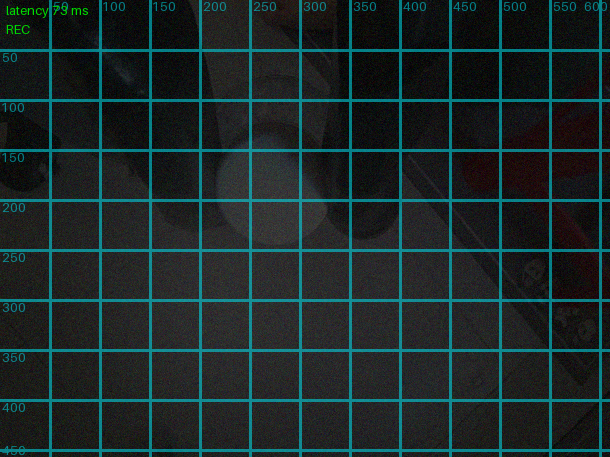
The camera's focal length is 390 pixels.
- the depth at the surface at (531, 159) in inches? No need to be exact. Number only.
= 22
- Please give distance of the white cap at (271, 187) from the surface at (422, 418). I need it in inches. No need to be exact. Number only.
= 29
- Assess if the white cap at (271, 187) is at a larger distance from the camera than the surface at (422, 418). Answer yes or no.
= no
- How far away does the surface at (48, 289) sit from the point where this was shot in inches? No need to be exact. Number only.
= 24
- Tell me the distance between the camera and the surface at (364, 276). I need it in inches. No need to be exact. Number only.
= 27
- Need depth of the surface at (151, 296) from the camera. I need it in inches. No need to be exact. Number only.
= 25
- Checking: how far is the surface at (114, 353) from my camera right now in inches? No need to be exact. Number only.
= 24
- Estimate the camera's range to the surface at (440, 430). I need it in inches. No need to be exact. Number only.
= 27
